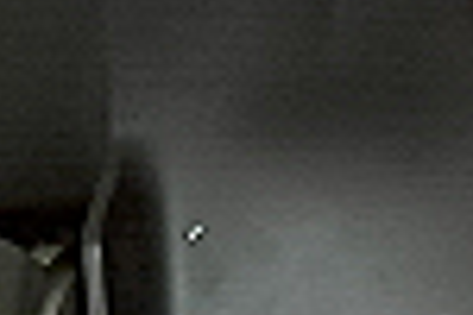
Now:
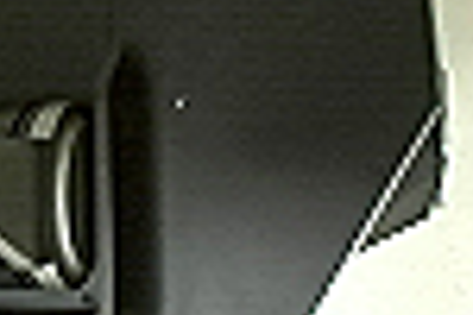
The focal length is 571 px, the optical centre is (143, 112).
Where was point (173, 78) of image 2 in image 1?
[185, 202]
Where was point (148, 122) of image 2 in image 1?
[155, 262]
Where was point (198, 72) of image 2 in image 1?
[216, 198]
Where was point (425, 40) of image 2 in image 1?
out of view
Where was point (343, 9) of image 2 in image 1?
[403, 118]
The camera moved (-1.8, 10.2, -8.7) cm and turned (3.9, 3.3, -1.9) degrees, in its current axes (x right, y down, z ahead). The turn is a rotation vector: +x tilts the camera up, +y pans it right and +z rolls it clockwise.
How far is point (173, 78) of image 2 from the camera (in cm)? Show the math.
Same point in image 1: (185, 202)
Lens distortion: small
Without the rotation = (185, 202) rotated by (-3.9, -3.3, 1.9) degrees = (149, 243)
Disparity in y = 243 - 78 = 165 px
Pixels from centre = 243 - 112 = 131 px
Depth = (focal length × move down - pixels from centre × move ahead) / disparity = (571 × 10.2 - 131 × (-8.7)) / 165 = (5824.2 - (-1139.7)) / 165 = 6963.9 / 165 = 42.2 cm
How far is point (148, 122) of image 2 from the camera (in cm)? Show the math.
Same point in image 1: (155, 262)
Lens distortion: small
Without the rotation = (155, 262) rotated by (-3.9, -3.3, 1.9) degrees = (116, 304)
Disparity in y = 304 - 122 = 182 px
Pixels from centre = 304 - 112 = 192 px
Depth = (focal length × move down - pixels from centre × move ahead) / disparity = (571 × 10.2 - 192 × (-8.7)) / 182 = (5824.2 - (-1670.4)) / 182 = 7494.6 / 182 = 41.2 cm
